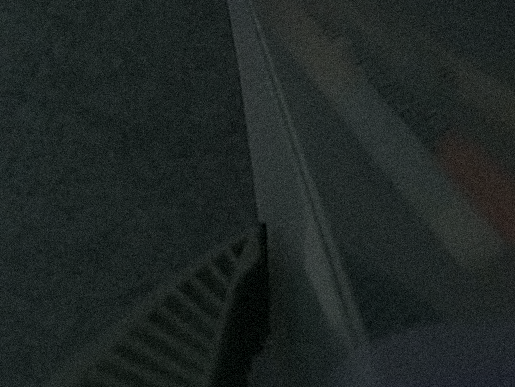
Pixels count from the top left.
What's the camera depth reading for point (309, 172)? about 152 millimetres
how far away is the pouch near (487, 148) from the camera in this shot about 188 millimetres
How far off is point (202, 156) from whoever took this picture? about 265 millimetres
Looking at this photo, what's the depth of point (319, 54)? about 193 millimetres
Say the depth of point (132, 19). about 254 millimetres
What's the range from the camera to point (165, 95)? about 260 millimetres
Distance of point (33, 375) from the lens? about 273 millimetres
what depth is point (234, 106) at about 262 millimetres
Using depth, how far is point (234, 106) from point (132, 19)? about 47 millimetres
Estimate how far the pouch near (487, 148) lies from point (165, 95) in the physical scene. about 122 millimetres
